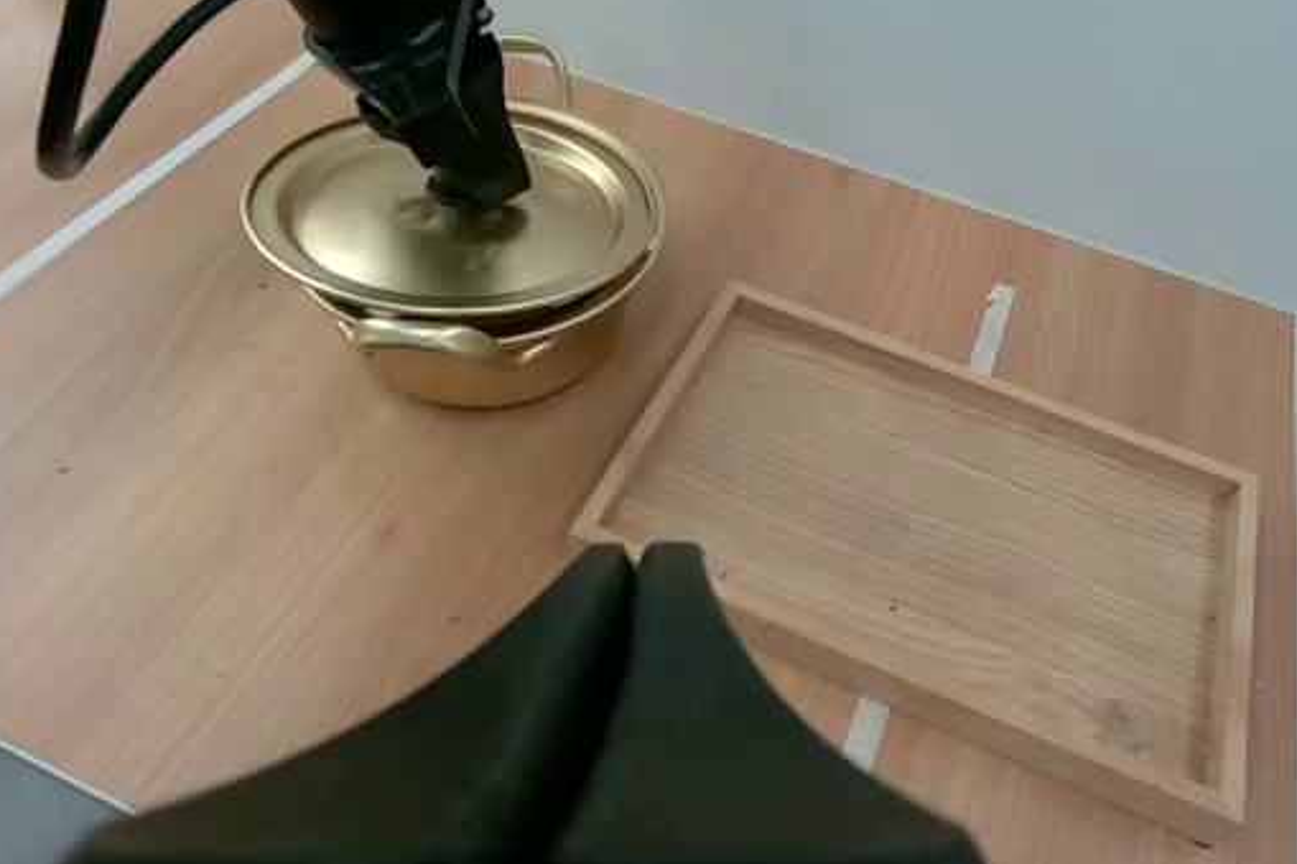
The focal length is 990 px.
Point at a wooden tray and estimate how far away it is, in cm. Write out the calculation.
Pixel: (1020, 572)
Edges: (648, 407), (1246, 668)
Size in pixels = √((1246 − 648)² + (668 − 407)²) = 652 px
Physical size ≈ 25.8 cm
Distance from the camera = focal length × physical size / size in pixels = 990 × 25.8 / 652 = 39.2 cm
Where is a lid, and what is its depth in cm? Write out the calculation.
Pixel: (342, 215)
Edges: (253, 237), (661, 193)
Size in pixels = √((661 − 253)² + (237 − 193)²) = 410 px
Physical size ≈ 16.8 cm
Distance from the camera = focal length × physical size / size in pixels = 990 × 16.8 / 410 = 40.6 cm
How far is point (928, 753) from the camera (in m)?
0.363
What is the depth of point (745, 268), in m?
0.529
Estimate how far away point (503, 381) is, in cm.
42.0
